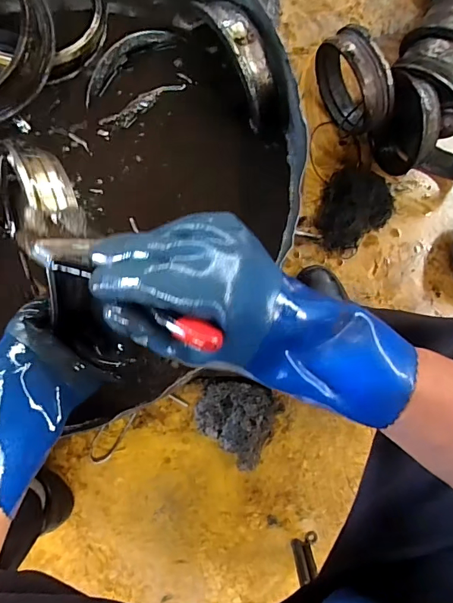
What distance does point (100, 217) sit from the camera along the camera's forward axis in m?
0.491

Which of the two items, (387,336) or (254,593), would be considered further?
(254,593)

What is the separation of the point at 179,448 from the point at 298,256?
17.50 inches

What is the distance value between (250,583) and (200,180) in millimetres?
734

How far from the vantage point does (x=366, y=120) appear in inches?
31.03

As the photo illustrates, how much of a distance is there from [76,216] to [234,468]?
616mm

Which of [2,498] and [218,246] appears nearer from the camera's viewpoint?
[218,246]

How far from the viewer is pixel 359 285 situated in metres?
0.873

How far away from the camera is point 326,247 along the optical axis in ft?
2.893

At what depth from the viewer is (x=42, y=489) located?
713 mm

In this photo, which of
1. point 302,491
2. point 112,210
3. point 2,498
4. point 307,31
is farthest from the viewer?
point 307,31

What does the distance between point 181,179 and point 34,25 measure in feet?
0.707

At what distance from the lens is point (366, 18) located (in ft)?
3.039

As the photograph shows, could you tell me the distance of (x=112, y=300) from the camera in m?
0.283

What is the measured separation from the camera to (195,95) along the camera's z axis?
1.689 ft

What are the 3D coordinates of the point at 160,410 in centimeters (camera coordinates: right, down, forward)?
(-12.7, 20.9, 82.9)

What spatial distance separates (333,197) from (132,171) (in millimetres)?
503

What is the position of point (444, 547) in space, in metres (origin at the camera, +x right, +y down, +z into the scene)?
(0.179, 0.203, 0.355)

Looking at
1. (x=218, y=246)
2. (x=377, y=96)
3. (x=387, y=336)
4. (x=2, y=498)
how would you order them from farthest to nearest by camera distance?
(x=377, y=96) → (x=2, y=498) → (x=387, y=336) → (x=218, y=246)

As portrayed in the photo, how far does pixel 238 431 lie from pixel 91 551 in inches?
13.93

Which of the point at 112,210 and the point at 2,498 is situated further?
the point at 112,210

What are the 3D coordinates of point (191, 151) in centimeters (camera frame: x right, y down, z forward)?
(-4.1, -17.6, 50.6)

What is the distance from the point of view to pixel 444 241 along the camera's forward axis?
907mm
